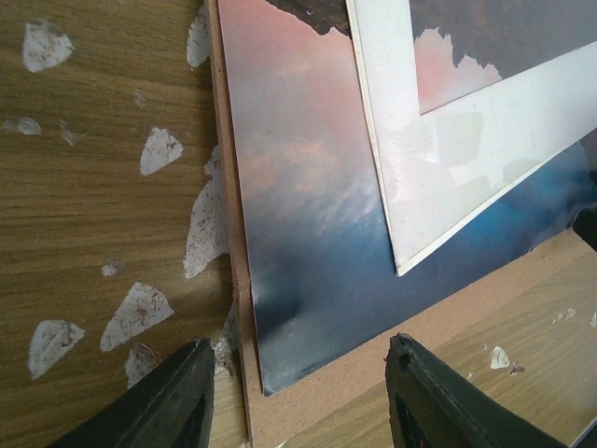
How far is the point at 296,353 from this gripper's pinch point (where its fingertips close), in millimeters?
18

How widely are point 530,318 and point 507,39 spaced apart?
165mm

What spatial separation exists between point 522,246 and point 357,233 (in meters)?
0.128

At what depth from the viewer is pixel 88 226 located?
0.076 meters

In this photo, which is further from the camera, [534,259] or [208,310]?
[534,259]

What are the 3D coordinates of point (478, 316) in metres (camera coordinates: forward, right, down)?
(0.185, 0.092, 0.045)

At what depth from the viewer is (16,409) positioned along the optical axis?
74 millimetres

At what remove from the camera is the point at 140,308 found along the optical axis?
3.35 inches

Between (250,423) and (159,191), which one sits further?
(250,423)

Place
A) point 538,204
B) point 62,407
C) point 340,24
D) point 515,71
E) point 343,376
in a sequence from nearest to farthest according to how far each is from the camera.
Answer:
point 62,407, point 340,24, point 343,376, point 515,71, point 538,204

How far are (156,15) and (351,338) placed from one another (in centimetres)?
10.9

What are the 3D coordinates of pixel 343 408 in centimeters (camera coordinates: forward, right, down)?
(13.5, 1.7, 6.7)

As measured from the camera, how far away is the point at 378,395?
14.6 centimetres

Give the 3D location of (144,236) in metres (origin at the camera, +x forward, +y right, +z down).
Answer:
(0.083, -0.035, 0.002)

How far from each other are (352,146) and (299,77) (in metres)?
0.027

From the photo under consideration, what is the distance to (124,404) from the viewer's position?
0.063m

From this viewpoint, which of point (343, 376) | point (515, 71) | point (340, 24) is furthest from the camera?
point (515, 71)

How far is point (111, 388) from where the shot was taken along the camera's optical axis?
0.275 ft

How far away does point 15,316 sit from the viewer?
0.071 metres

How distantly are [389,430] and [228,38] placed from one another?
15.8 centimetres

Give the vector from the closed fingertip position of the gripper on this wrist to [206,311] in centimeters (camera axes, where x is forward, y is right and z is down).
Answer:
(0.0, -2.4, -1.2)

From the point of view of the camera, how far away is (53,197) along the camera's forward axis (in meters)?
0.072

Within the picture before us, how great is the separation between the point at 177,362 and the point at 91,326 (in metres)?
0.020

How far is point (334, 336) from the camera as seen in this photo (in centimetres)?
12.2

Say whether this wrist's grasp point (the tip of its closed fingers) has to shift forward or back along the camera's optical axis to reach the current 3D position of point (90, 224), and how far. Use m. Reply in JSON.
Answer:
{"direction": "back", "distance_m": 0.019}

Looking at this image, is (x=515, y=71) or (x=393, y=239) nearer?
(x=393, y=239)

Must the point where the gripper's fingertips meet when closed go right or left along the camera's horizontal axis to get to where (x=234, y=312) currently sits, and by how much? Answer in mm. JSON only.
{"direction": "left", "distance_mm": 18}
